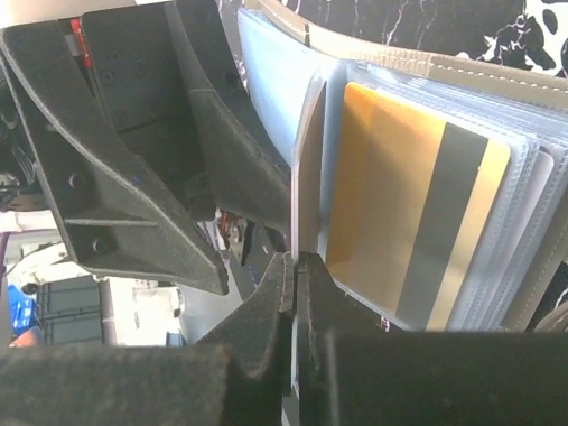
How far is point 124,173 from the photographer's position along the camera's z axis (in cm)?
18.1

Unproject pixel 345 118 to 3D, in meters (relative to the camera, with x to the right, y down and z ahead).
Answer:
(0.020, -0.030, 0.154)

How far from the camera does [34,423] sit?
0.031 meters

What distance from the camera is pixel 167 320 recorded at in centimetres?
104.8

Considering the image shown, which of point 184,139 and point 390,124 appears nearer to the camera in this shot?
point 390,124

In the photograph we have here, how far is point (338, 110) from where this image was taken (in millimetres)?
156

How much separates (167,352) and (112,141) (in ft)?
0.548

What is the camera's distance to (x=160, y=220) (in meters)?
0.177

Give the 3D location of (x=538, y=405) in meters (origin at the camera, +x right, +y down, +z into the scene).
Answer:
(0.016, 0.012, 0.030)

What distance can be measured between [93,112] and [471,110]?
5.38 inches

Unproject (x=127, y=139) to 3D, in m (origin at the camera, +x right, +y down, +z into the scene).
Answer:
(-0.066, -0.031, 0.206)

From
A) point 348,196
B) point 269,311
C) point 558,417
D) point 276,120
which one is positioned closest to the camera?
point 558,417

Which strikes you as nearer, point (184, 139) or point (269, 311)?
point (269, 311)

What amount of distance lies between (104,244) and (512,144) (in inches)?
6.39

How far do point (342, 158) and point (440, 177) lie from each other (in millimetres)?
34

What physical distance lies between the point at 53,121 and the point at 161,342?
0.889 m

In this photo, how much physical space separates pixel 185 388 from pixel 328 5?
0.319 meters

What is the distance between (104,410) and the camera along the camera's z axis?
0.103 ft

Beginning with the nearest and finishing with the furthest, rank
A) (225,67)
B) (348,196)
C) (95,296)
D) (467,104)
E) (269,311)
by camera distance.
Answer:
1. (269,311)
2. (467,104)
3. (348,196)
4. (225,67)
5. (95,296)

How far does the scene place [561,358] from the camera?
0.032 meters

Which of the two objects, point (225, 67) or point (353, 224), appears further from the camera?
point (225, 67)

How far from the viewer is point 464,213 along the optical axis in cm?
14.1

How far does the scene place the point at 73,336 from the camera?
2.728 m
